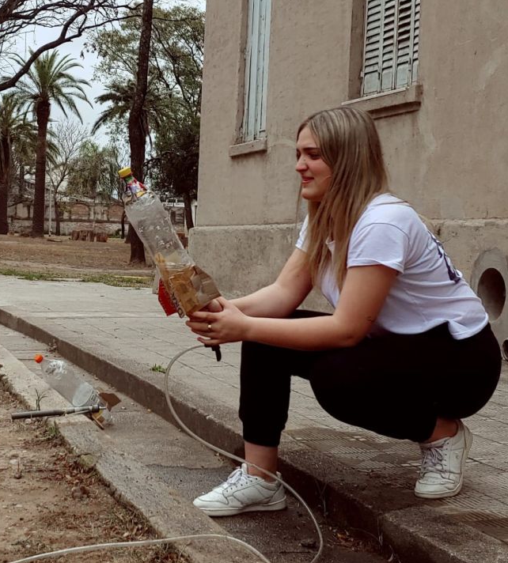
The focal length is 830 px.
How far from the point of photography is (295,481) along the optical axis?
3476mm

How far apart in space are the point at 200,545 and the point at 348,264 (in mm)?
1014

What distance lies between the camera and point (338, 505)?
3181 mm

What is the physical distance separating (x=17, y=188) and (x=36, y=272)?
55563mm

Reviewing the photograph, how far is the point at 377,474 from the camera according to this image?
3.35 m

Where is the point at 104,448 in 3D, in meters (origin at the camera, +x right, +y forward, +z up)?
(-0.67, 3.71, -0.75)

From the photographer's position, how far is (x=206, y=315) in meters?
2.78

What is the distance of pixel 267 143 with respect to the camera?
390 inches

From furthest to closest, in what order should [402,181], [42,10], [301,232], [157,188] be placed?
[157,188] → [42,10] → [402,181] → [301,232]

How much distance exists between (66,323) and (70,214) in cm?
7039

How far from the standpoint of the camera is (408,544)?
8.99ft

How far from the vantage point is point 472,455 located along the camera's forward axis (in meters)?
3.63

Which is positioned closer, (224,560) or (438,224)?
(224,560)

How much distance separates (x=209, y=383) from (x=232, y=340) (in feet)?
8.73

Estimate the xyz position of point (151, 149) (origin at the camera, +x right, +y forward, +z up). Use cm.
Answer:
(-486, 3937, 625)

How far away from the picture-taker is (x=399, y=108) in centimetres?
764

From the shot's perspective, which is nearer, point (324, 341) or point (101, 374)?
point (324, 341)

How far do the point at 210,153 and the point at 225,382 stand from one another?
20.7ft

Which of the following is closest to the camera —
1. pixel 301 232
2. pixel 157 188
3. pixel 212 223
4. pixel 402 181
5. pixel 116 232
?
pixel 301 232

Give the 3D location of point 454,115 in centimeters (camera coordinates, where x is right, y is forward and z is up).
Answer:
(170, 704, 141)

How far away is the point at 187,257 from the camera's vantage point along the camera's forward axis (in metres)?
2.96

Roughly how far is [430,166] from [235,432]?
13.3 feet

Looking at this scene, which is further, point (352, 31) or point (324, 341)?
point (352, 31)
